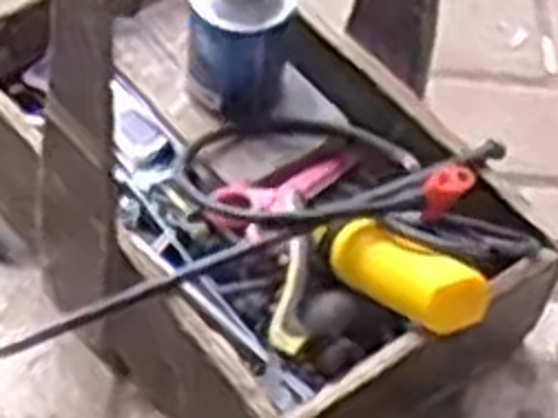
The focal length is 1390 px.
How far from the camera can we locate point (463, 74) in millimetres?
1026

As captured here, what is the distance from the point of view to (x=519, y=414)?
0.854 meters

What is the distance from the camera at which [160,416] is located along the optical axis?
819 millimetres

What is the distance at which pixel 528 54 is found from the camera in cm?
105.7

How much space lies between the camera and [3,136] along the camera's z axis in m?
0.845

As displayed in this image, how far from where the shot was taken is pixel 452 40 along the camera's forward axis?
3.390 feet

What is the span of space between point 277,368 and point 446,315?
106mm

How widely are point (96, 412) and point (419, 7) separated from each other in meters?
0.308

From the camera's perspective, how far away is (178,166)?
842mm

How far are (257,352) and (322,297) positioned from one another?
5.0cm

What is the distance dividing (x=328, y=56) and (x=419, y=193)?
0.137m

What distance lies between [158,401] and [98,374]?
1.60 inches

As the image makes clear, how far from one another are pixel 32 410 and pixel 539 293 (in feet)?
1.026

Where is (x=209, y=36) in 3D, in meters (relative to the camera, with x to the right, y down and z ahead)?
(-0.043, -0.107, 0.864)

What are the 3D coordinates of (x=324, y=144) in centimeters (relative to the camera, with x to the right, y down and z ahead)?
(2.8, -4.1, 89.2)

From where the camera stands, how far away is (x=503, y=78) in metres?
1.034

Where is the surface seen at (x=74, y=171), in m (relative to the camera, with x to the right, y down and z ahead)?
(-0.111, -0.020, 0.749)

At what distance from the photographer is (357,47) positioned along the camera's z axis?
89.2cm
